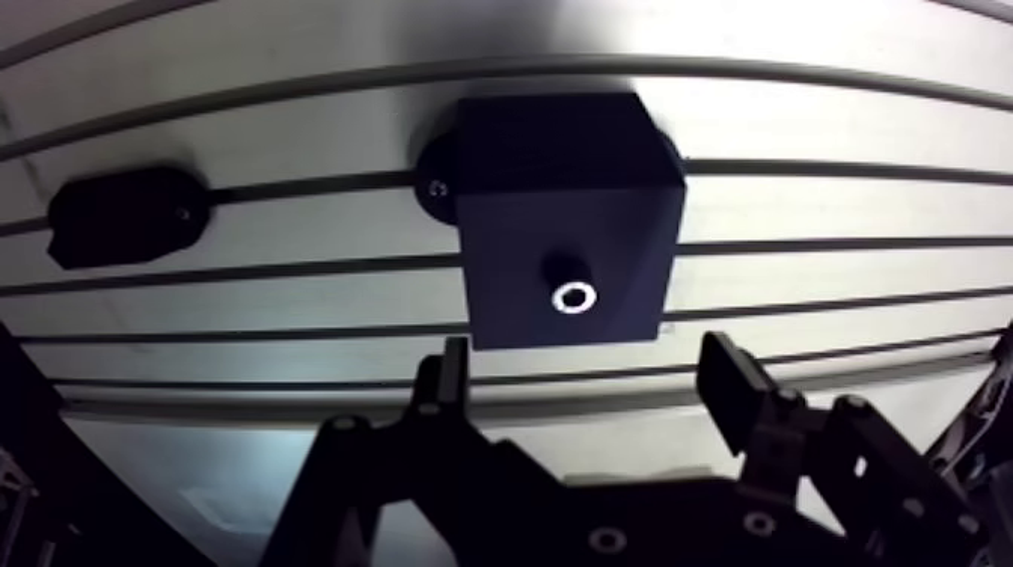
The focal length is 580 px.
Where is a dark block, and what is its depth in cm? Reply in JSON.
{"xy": [572, 186], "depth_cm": 17.9}
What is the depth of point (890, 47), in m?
0.20
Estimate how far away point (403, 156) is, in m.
0.25
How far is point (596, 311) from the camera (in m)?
0.21
